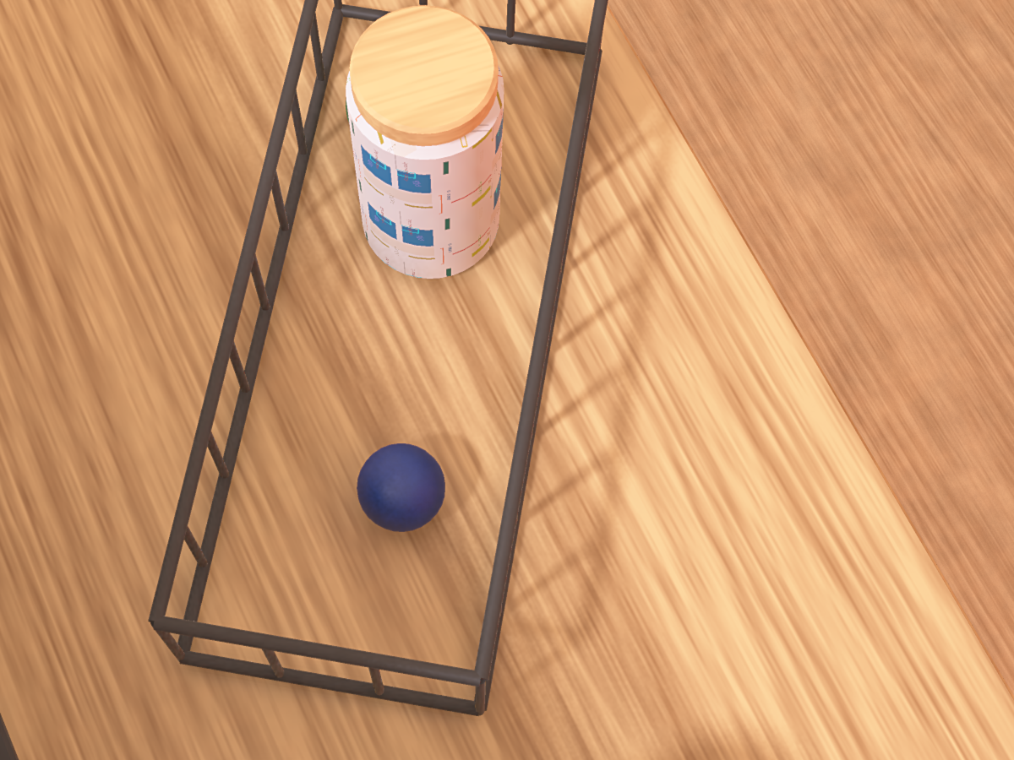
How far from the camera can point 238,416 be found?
0.85 metres

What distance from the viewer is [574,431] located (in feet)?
2.82

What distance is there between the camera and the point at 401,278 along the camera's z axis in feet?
2.91

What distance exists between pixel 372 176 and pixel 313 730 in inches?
10.30

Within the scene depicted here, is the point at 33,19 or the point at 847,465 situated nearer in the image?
the point at 847,465

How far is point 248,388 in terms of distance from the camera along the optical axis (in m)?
0.85

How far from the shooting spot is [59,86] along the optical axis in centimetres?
92.4

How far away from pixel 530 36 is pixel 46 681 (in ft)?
1.39

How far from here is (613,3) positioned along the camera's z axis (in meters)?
1.94

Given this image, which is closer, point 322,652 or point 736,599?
point 322,652

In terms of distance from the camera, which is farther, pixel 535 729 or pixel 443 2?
pixel 443 2

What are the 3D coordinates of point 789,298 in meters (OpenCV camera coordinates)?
(0.300, -0.087, 1.810)

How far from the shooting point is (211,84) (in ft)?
3.04

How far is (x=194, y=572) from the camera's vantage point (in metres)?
0.82

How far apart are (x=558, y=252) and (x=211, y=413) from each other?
0.586 ft

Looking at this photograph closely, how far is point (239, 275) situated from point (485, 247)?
0.462 ft

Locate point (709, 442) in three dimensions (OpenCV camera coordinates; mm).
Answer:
(102, 31, 858)
